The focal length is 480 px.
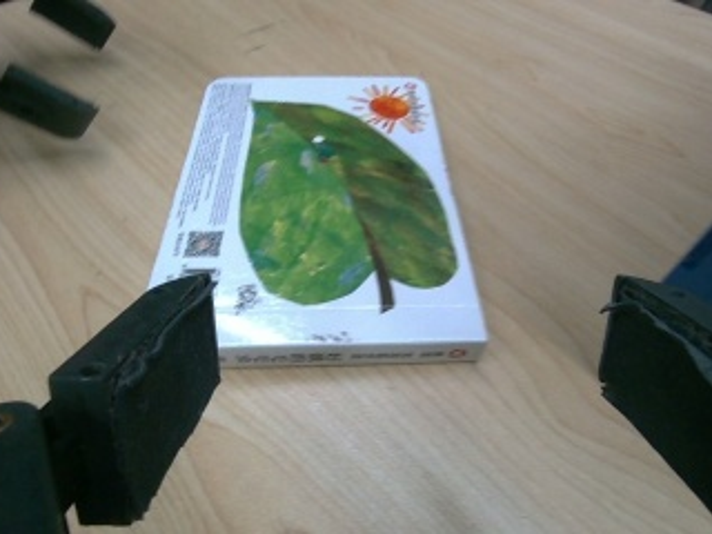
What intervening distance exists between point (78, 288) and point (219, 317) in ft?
0.234

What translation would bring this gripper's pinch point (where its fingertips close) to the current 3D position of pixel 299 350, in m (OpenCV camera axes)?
(-0.032, 0.022, 0.065)

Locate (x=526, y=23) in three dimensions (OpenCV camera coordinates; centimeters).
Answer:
(12.7, -18.1, 35.5)

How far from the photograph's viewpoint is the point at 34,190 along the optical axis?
0.241 metres

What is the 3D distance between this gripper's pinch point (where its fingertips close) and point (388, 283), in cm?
7.9

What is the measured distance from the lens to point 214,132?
0.252m

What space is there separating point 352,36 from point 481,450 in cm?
28.5

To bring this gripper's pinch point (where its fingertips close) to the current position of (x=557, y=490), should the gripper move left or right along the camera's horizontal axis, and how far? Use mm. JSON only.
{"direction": "right", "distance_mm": 57}

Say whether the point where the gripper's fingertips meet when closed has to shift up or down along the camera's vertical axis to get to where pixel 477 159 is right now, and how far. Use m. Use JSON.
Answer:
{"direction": "up", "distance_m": 0.067}

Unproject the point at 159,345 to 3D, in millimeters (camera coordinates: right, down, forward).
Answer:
(-29, 12, 72)

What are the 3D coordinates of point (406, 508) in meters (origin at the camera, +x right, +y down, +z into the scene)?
(0.016, 0.079, 0.156)

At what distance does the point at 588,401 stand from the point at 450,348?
0.056m

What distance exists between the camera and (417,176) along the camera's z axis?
23.1 centimetres

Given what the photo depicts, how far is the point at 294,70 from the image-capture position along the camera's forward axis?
30.9 cm

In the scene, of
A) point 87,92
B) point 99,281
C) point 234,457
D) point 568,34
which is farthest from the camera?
point 568,34

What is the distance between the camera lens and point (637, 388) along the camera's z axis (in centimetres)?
8.3

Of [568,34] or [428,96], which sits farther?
[568,34]

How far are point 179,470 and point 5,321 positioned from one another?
10.0 centimetres

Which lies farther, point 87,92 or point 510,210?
point 87,92

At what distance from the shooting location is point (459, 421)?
0.174m

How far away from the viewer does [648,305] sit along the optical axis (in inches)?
3.13

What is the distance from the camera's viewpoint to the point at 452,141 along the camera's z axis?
269 mm

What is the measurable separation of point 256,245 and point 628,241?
173 millimetres

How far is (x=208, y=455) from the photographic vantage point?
165 mm

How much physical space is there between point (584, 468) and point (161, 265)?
17.5 centimetres

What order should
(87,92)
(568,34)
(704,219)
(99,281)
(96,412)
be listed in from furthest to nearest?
(568,34) > (87,92) > (704,219) > (99,281) > (96,412)
